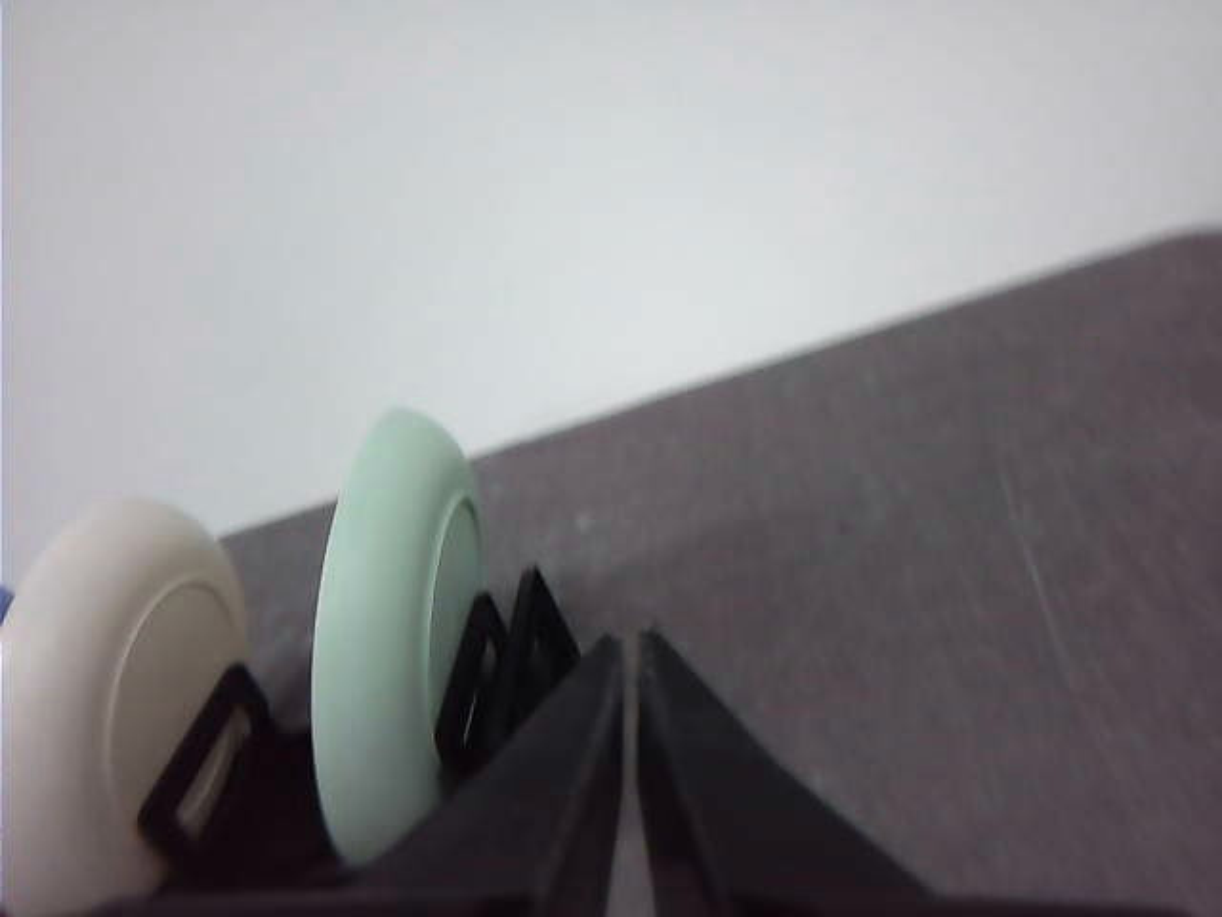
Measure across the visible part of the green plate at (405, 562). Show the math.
True size ≈ 17.1 cm
Opposite edges: (343, 858), (435, 425)
Apparent size = √((435 - 343)² + (858 - 425)²) = 443 px
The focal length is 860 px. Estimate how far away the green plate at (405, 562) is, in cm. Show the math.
Depth = focal length · true size / apparent size = 860 · 17.1 / 443 = 33.2 cm
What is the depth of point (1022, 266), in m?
0.725
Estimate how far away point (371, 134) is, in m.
0.683
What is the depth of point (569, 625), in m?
0.520
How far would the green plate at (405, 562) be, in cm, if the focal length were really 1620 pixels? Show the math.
Depth = focal length · true size / apparent size = 1620 · 17.1 / 443 = 62.5 cm
